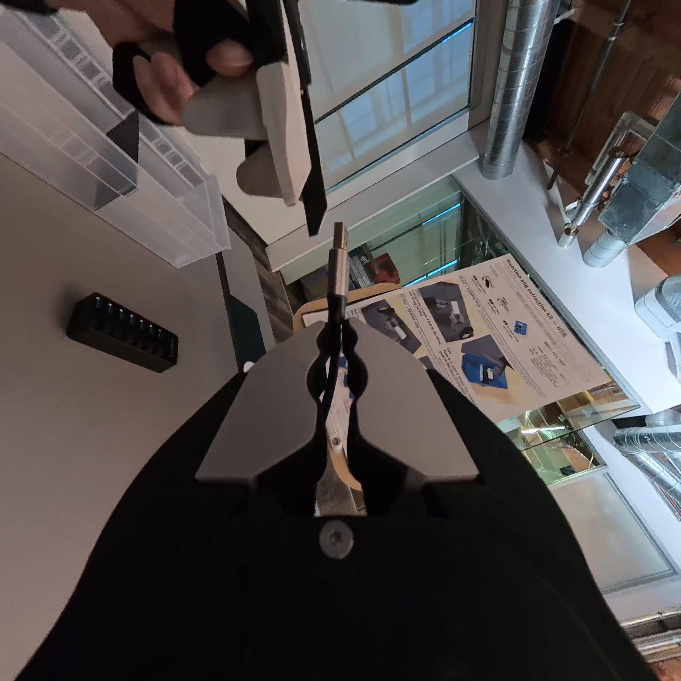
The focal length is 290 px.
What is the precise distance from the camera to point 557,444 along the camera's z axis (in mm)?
3608

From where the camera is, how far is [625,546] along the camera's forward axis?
2860mm

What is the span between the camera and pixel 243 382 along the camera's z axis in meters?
0.09

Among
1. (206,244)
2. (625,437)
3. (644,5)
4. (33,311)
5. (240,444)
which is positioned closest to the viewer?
(240,444)

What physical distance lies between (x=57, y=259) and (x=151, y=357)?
13.5 centimetres

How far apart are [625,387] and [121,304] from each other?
10.214 ft

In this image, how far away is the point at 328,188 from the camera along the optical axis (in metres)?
3.34

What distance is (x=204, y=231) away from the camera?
0.43 m

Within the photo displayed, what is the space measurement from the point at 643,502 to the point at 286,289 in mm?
4472

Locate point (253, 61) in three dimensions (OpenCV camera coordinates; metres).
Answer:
(-0.040, -0.127, 0.130)

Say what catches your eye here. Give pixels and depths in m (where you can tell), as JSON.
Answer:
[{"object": "metal-sleeved plug", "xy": [339, 269], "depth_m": 0.124}, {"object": "hub", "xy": [121, 331], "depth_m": 0.307}, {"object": "USB cable", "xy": [333, 365]}]

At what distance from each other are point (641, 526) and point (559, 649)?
4497mm

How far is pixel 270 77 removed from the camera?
125 millimetres

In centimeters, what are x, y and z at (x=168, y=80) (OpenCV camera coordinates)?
(-9.5, -14.4, 15.8)

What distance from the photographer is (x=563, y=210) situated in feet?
8.99

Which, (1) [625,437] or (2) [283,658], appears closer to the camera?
(2) [283,658]

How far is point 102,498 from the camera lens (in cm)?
24.7

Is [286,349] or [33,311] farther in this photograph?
[33,311]
